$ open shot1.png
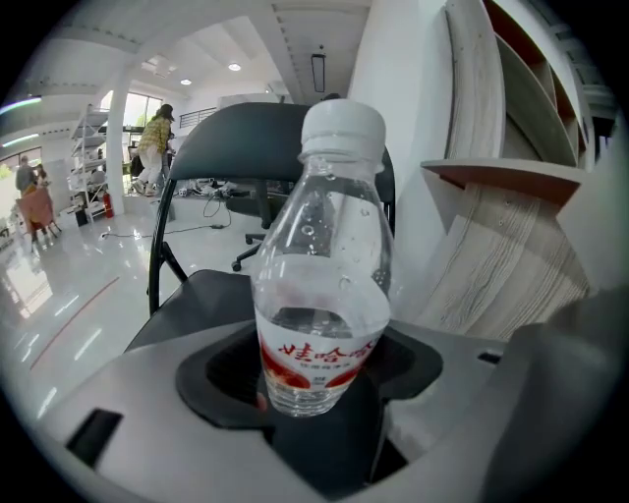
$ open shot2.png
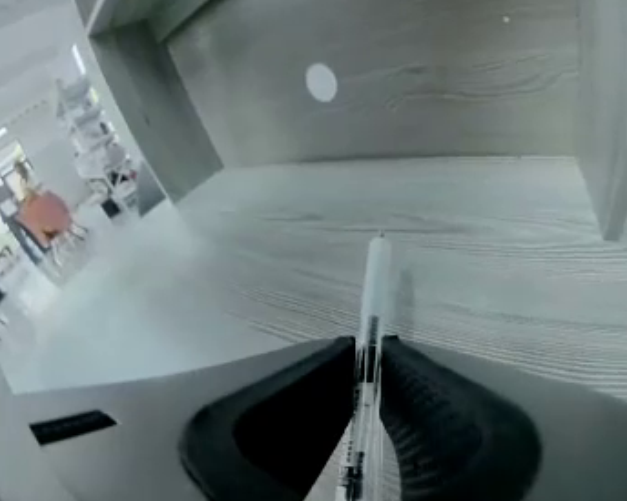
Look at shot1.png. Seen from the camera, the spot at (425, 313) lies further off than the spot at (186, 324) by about 3.0 inches.
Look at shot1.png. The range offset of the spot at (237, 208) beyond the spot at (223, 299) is 20.6 inches.
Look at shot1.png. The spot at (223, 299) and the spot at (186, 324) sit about 3.3 inches from each other.
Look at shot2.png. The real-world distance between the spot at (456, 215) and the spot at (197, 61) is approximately 19.0 inches.
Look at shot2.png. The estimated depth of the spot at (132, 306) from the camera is 12.5 inches.
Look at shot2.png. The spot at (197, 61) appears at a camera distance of 15.9 inches.
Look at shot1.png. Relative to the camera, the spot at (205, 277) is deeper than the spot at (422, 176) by 1.7 inches.
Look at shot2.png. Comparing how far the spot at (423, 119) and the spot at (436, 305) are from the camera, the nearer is the spot at (436, 305).
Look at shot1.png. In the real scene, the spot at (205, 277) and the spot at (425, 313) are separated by 19.5 inches, point to point.
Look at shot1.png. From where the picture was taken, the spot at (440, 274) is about 9.9 inches away.
